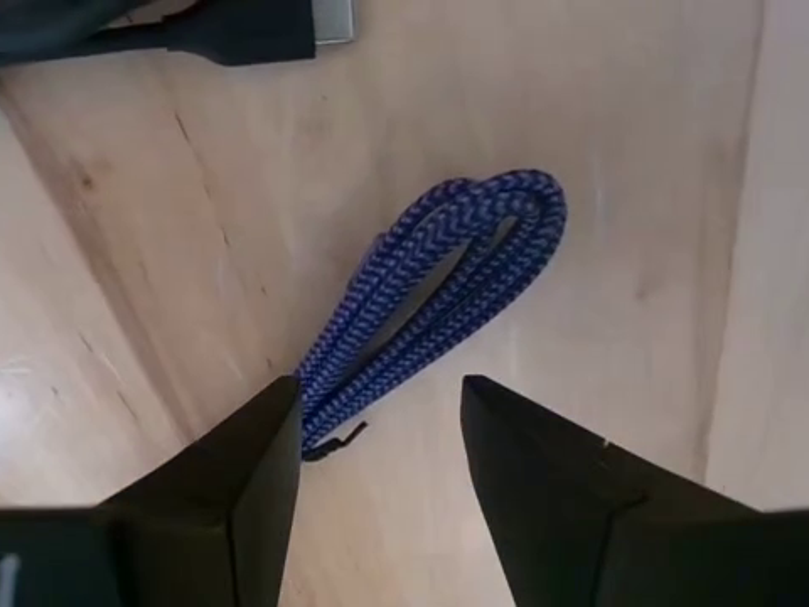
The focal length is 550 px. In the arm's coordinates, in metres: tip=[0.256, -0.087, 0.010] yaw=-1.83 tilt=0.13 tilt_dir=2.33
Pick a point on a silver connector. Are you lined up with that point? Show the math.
Silver connector: pixel (329, 34)
Where the gripper would land: (386, 362)
Gap right in the image ≈ -0.012 m
Gap up in the image ≈ 0.066 m
Image right, in the arm's axes = (cos(yaw), sin(yaw)) = (cos(-1.83), sin(-1.83)) = (-0.256, -0.967)
Image up, in the arm's axes = (-sin(yaw), cos(yaw)) = (0.967, -0.256)
Move = gap right × image right + gap up × image up = -0.012 × (-0.256, -0.967) + 0.066 × (0.967, -0.256) = (0.067, -0.005) m
New position = tip + move = (0.256, -0.087) + (0.067, -0.005) = (0.323, -0.092) m
Distance to move = √(0.067² + (-0.005)²) = 0.067 m
Lined up (within 0.02 m)? 0.067 ≥ 0.02, so no
